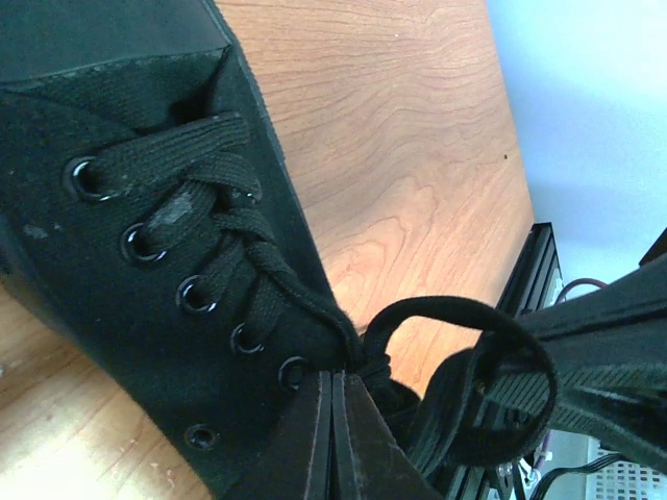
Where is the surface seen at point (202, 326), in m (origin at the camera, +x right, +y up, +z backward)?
(-0.029, -0.017, -0.094)

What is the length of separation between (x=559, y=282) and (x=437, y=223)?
41.3cm

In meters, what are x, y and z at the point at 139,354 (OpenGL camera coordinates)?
(-0.042, -0.022, -0.089)

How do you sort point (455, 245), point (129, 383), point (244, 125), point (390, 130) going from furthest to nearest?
point (455, 245) > point (390, 130) > point (244, 125) > point (129, 383)

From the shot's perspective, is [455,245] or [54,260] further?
[455,245]

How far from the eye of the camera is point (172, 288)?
9.0 centimetres

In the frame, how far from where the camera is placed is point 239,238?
0.101m

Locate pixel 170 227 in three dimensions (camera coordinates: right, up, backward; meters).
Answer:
(-0.034, 0.005, -0.087)

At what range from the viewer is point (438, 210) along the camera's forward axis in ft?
1.010

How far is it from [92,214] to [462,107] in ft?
1.177

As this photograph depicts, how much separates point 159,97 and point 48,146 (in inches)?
1.06

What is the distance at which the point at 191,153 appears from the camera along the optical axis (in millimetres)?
92

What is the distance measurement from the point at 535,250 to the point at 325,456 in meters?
0.549

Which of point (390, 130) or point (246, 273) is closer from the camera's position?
point (246, 273)

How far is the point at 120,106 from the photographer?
8.4 cm

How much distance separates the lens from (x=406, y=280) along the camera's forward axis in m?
0.260

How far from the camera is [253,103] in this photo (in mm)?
117

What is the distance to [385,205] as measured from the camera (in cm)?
24.8

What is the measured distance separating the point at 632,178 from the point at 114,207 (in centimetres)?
63.4

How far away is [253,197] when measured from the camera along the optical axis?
110 millimetres

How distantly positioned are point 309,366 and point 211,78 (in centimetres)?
7.9

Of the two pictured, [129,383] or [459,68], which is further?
[459,68]

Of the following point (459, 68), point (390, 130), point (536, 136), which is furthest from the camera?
point (536, 136)
